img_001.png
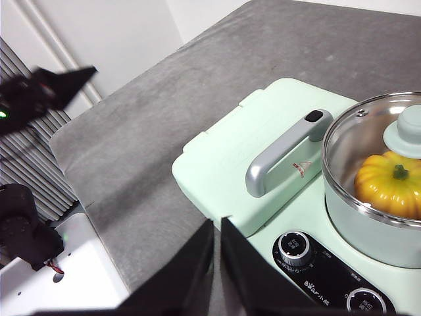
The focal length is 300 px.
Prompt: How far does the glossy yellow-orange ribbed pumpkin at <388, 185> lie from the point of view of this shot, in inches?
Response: 11.6

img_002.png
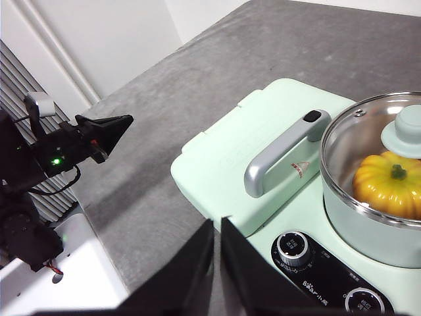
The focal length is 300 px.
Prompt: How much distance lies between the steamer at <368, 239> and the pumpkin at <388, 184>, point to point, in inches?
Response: 2.3

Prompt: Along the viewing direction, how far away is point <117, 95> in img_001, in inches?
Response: 32.4

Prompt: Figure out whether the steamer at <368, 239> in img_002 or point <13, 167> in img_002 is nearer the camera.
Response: steamer at <368, 239> in img_002

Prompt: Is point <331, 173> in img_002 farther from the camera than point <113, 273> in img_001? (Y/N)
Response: N

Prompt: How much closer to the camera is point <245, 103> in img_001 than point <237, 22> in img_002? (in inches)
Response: 15.6

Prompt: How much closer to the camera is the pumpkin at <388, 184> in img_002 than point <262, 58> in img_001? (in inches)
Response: 16.6

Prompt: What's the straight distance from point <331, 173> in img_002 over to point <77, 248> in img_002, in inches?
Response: 17.2

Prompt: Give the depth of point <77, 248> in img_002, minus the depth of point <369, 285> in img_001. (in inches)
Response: 8.9

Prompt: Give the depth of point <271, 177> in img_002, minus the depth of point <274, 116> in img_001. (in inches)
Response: -3.2

